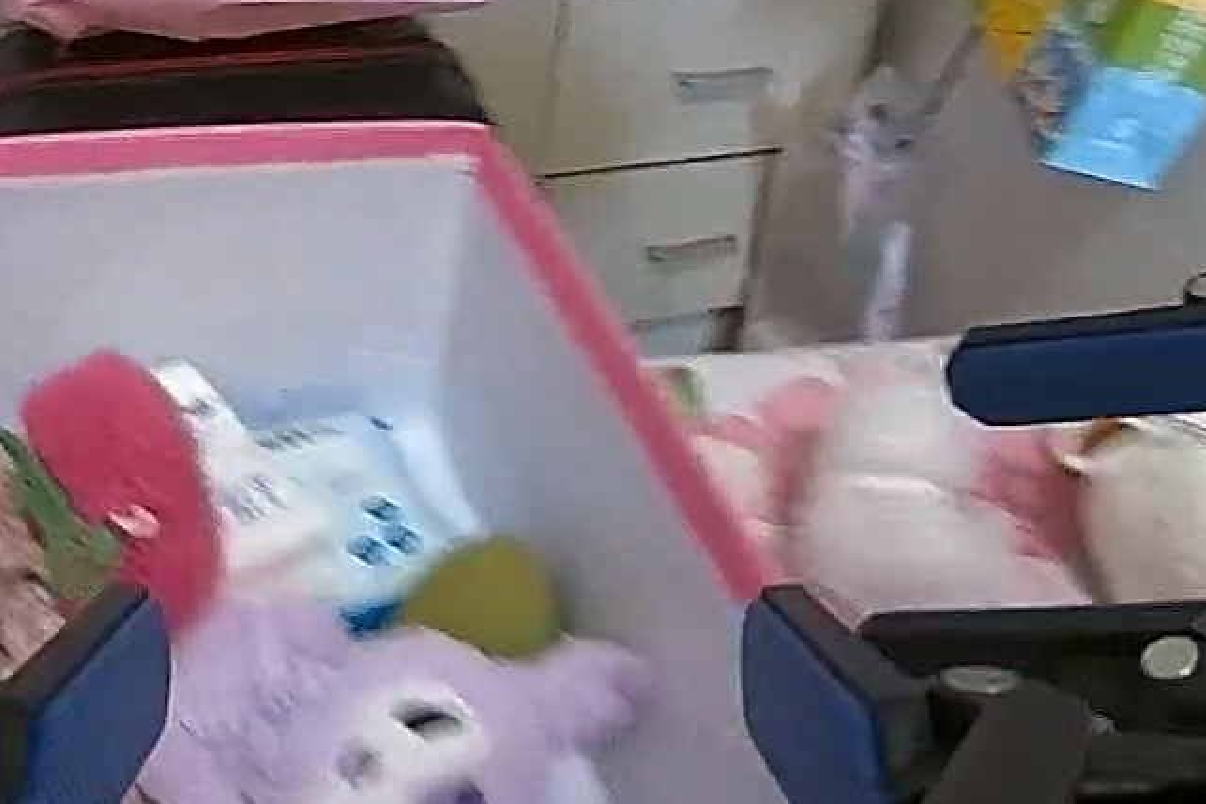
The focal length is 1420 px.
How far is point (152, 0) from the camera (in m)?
0.873
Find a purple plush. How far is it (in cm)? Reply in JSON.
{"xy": [376, 776], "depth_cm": 28.9}
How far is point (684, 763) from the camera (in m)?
0.290
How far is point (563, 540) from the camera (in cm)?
34.9
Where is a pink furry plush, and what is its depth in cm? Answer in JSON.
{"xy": [101, 424], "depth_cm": 29.7}
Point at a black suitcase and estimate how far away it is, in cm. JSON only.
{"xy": [323, 73], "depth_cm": 93.6}
